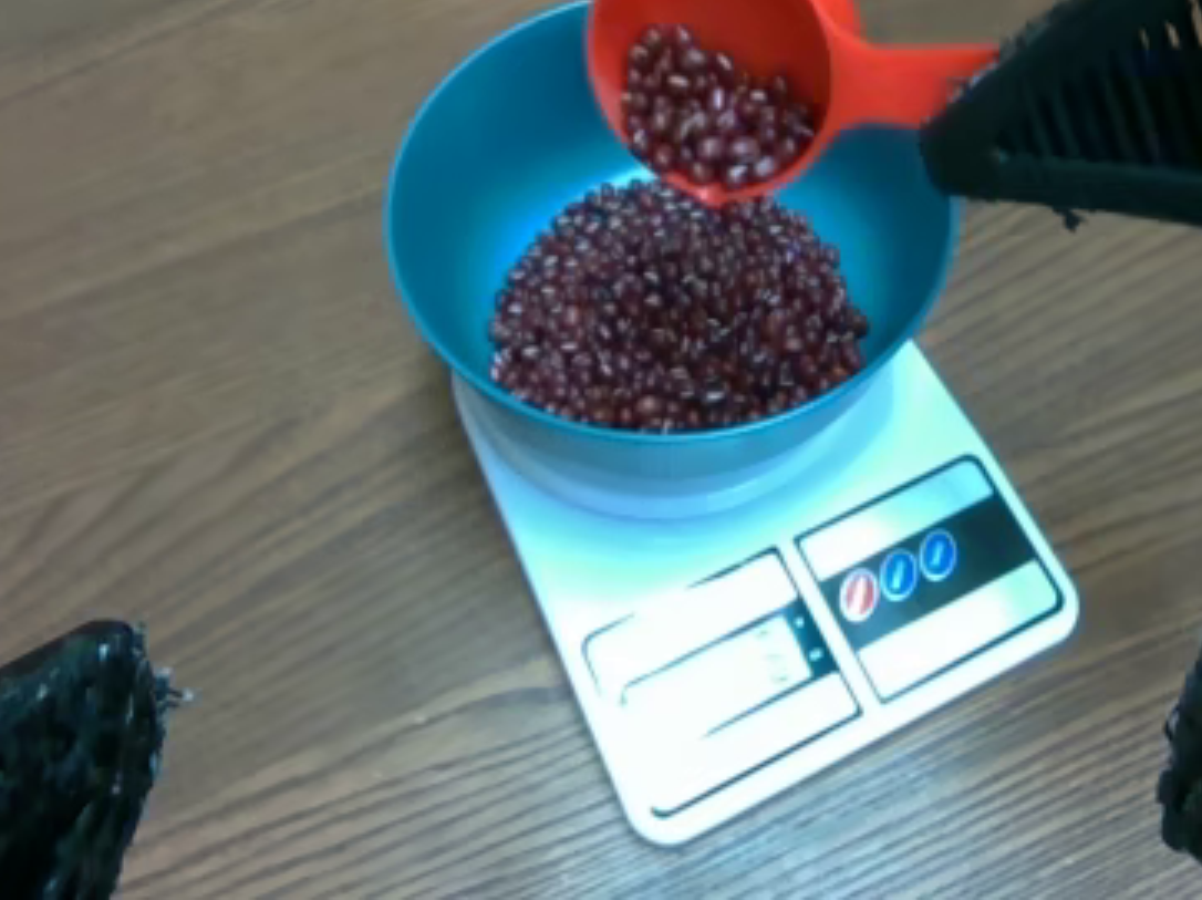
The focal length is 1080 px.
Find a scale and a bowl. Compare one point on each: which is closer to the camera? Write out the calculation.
Scale: at (772, 622), depth ≈ 32.8 cm
Bowl: at (506, 147), depth ≈ 36.5 cm
Comparison: 32.8 < 36.5
Closer to the camera: scale
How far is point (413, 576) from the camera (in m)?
0.359
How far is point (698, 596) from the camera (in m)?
0.331
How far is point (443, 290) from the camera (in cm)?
33.2
